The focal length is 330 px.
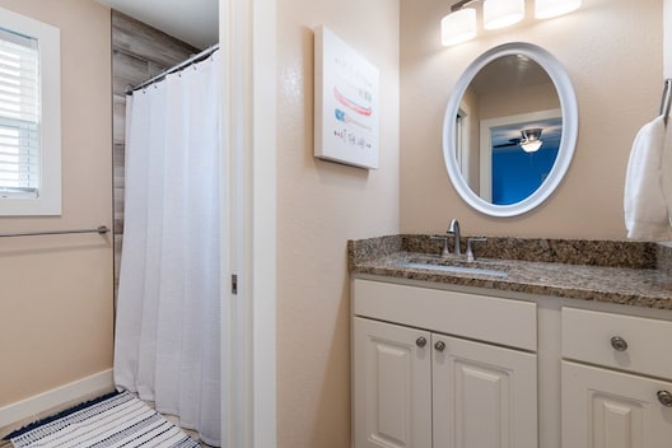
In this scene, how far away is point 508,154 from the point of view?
64.0 inches

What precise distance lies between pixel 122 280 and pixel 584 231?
8.08 feet

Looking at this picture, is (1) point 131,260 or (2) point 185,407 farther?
(1) point 131,260

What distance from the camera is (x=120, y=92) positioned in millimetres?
2070

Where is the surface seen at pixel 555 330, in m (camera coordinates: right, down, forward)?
(0.68, 0.33, 1.06)

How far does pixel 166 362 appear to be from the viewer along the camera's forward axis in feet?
5.85

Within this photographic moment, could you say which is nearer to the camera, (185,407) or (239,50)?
(239,50)

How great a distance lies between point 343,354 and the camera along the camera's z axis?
140 cm

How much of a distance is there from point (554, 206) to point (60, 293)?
103 inches

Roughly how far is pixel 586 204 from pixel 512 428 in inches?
38.1

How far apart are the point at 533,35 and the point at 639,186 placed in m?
0.89

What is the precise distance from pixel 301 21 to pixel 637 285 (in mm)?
1364

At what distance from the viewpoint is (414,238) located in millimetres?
1824

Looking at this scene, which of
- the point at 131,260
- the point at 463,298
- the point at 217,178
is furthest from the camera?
the point at 131,260

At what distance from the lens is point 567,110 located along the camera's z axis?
148 cm

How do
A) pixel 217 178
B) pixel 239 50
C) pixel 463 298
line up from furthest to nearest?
pixel 217 178
pixel 463 298
pixel 239 50

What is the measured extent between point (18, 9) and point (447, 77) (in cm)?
229

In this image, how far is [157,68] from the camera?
2.27 m

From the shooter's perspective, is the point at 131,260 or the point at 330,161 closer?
the point at 330,161

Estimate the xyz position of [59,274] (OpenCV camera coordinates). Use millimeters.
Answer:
(-1584, 285, 1841)

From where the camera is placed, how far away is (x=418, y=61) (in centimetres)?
179

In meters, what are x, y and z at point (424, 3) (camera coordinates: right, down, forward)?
(0.48, -1.20, 1.77)

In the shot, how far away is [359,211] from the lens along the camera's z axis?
1.48 meters
